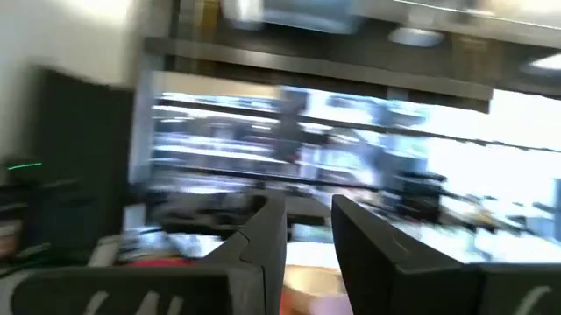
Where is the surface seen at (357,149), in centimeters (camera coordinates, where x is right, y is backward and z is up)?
(64.5, -256.9, 7.8)

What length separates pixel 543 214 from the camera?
103.15 inches

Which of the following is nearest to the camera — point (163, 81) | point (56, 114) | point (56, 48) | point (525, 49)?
point (56, 114)

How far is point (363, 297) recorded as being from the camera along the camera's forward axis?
0.075 metres

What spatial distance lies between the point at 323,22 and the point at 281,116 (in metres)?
0.912

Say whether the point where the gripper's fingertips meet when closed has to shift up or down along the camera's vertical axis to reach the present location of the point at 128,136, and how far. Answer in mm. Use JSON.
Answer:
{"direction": "up", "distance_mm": 73}

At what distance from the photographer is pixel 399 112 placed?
2614 millimetres

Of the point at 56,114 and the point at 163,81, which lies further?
the point at 163,81

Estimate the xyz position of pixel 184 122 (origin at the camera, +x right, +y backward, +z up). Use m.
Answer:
(-0.891, -2.507, 0.308)

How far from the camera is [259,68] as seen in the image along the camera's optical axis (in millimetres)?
2566

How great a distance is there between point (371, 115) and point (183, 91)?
1696mm

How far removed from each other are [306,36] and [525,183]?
8.109 ft

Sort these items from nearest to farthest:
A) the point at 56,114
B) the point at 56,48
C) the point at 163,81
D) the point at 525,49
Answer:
1. the point at 56,114
2. the point at 56,48
3. the point at 163,81
4. the point at 525,49

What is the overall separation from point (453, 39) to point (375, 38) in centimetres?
76.7

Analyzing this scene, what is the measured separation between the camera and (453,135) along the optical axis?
2.634 metres

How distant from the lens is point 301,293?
632 millimetres

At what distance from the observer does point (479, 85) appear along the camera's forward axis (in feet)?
8.814

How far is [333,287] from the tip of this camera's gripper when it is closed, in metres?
0.688

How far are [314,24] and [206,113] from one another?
1.244m

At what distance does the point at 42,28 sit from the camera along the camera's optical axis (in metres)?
0.825

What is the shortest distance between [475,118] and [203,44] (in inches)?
102.24

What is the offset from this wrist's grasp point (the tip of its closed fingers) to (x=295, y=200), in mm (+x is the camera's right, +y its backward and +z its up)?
(41, -1330, -198)

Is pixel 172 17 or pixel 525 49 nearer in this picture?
pixel 172 17

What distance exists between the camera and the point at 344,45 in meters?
2.612

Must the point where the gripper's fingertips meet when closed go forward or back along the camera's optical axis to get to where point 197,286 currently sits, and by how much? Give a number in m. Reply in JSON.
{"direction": "back", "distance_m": 0.074}

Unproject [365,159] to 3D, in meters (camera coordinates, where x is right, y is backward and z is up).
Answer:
(0.723, -2.565, -0.016)

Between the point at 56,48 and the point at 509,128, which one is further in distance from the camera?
the point at 509,128
